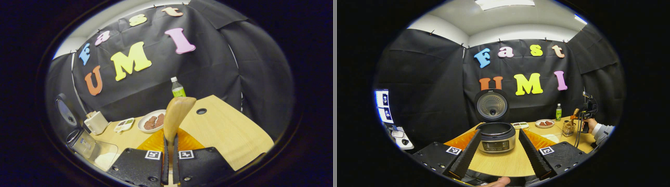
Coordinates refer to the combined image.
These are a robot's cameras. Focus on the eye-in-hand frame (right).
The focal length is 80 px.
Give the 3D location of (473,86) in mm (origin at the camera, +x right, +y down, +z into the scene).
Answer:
(-420, -127, 1108)

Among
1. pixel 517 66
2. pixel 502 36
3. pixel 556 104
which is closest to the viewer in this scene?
pixel 556 104

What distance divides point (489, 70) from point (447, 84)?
0.606 metres

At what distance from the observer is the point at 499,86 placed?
42.05 inches

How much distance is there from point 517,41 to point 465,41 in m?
1.760

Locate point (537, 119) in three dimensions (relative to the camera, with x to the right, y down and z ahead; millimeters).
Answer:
(440, 362, 946)

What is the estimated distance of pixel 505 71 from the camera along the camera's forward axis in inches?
42.50

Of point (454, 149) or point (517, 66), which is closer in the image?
point (454, 149)

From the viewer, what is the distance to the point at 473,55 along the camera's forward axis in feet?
3.830

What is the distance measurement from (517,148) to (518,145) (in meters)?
0.031

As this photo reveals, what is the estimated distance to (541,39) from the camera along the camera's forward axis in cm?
102.3

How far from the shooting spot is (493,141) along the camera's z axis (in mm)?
309

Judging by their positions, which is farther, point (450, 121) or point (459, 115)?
point (459, 115)

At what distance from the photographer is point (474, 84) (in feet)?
3.653

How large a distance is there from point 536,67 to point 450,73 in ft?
3.877

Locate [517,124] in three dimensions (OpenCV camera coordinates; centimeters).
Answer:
(14.3, 36.6, 79.8)

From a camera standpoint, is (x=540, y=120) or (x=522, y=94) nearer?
(x=540, y=120)

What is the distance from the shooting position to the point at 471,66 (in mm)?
1150

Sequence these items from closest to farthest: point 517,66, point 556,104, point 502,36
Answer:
point 556,104, point 517,66, point 502,36

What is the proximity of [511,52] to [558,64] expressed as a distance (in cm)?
71.8

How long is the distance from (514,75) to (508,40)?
2.476 feet

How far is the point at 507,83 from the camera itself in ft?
3.475

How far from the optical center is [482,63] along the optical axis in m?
1.140
